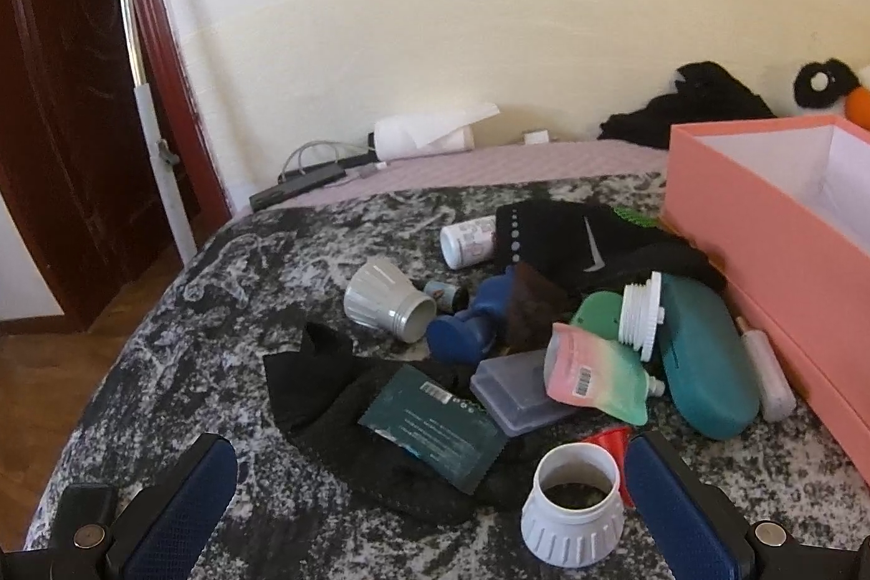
Operator: Rotate this image 180 degrees: would the paper roll then appear higher than the blue bottle near (465, 320)?
Robot: No.
Operator: If a marble started at the pink-green pouch and rolled straight toward the left edge of the photo, would it cross the photo's centre line?
Robot: Yes.
